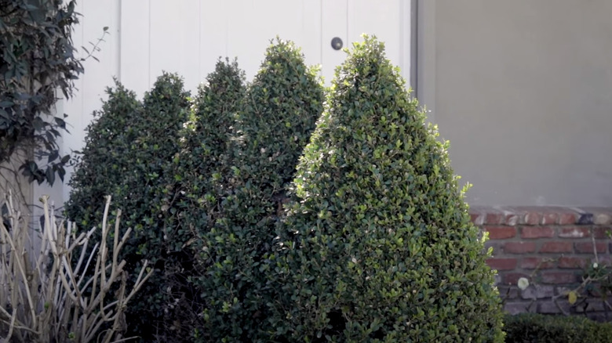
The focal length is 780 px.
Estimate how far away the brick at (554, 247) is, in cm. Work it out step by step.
Opposite edges: (540, 247), (572, 247)
Physical span ~ 21.3 cm
Span in the image = 572 - 540 = 32 px
Distance = focal length * physical span / span in the image = 780 * 21.3 / 32 = 519.2 cm
